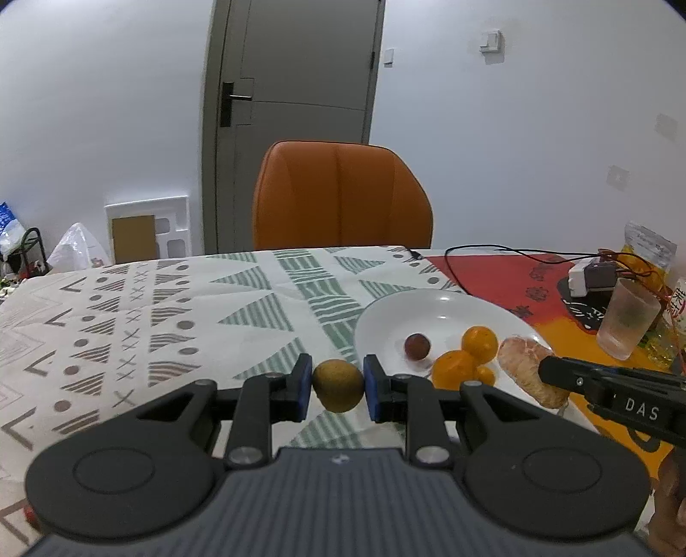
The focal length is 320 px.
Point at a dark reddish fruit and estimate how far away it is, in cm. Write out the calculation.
Location: (417, 346)
Opposite edges: (413, 333), (421, 360)
Size in pixels = √((421 - 413)² + (360 - 333)²) = 28 px
Actual size ≈ 2.6 cm
Distance from the camera = focal length × actual size / size in pixels = 320 × 2.6 / 28 = 29.7 cm
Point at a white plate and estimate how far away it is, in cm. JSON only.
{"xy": [386, 317], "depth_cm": 31.0}
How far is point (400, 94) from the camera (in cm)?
129.2
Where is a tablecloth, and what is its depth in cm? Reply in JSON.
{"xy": [128, 317], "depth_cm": 29.7}
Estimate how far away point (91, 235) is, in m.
1.206
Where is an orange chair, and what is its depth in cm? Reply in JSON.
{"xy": [340, 197], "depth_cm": 77.0}
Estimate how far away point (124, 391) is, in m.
0.208
